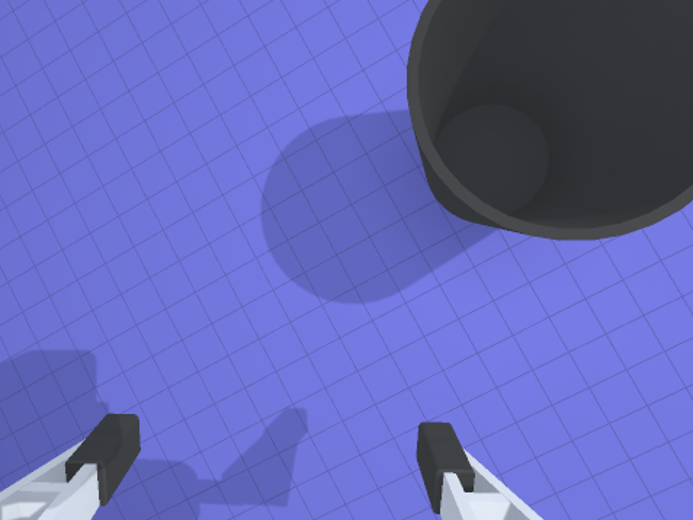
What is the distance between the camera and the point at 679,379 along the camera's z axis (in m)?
0.216

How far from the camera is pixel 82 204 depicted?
0.242 m

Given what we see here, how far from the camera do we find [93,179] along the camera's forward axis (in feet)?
0.793

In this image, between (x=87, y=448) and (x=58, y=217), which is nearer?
(x=87, y=448)

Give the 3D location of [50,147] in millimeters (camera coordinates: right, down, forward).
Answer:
(-159, -60, 244)

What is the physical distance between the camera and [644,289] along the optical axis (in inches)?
8.55

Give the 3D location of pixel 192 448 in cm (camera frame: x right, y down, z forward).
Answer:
(-7.9, 9.6, 23.6)

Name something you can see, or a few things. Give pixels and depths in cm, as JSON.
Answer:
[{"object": "cup", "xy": [580, 108], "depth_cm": 18.5}]

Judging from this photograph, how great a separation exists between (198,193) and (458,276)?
0.136 meters

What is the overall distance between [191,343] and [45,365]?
8.3 cm

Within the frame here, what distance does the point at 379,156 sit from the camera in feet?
0.748

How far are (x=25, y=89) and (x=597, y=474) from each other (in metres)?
0.346

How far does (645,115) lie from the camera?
0.151 metres

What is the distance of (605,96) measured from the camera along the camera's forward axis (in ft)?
0.555

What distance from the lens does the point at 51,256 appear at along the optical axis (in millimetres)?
244

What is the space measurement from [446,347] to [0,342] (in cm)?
23.6

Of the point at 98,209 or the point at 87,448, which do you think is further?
the point at 98,209

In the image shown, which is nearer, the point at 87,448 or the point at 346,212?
the point at 87,448
